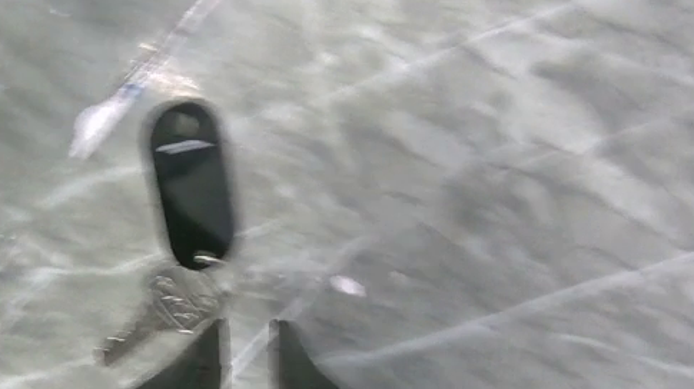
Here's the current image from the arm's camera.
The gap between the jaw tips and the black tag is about 5.7 centimetres.
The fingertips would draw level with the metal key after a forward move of 2.5 centimetres.
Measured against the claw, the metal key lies left.
